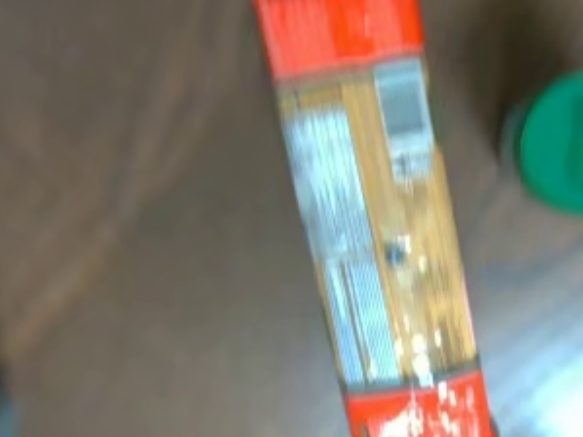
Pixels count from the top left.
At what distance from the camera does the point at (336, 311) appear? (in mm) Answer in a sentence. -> Relative to the camera, the point at (336, 311) sits at a depth of 365 millimeters.
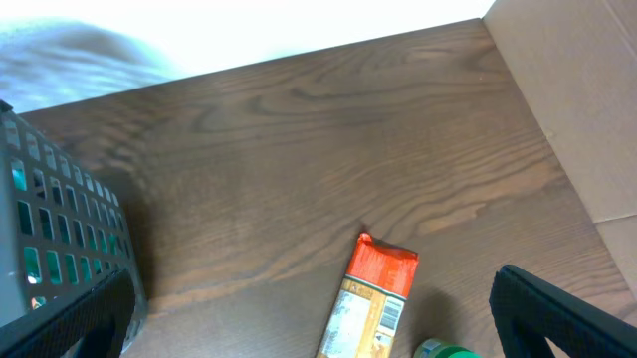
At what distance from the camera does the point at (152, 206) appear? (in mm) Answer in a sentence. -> Relative to the camera, the point at (152, 206) sits at a depth of 467 millimeters.
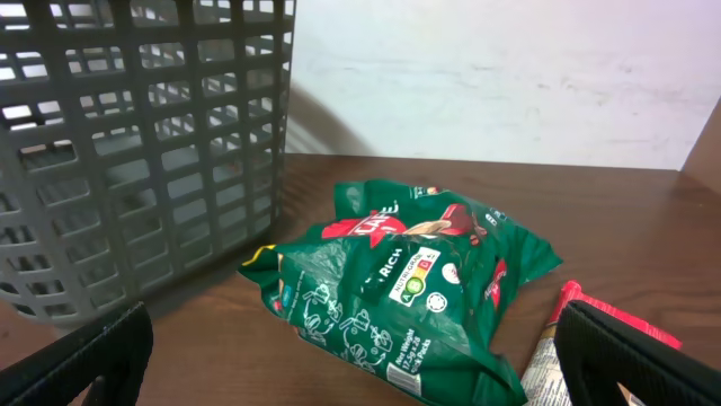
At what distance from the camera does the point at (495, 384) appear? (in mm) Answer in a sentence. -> Relative to the camera, the point at (495, 384) sits at a depth of 217 millimeters.
